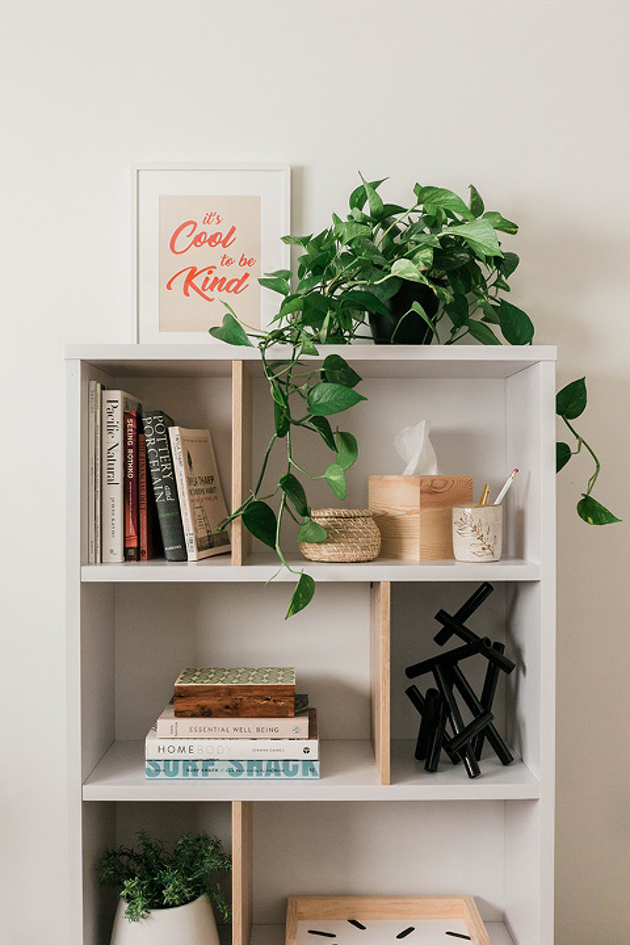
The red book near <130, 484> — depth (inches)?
83.3
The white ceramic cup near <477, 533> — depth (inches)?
82.4
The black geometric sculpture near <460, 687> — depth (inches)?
86.2
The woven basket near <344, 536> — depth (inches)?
82.5
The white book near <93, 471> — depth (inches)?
82.4
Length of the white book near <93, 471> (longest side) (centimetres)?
30.1
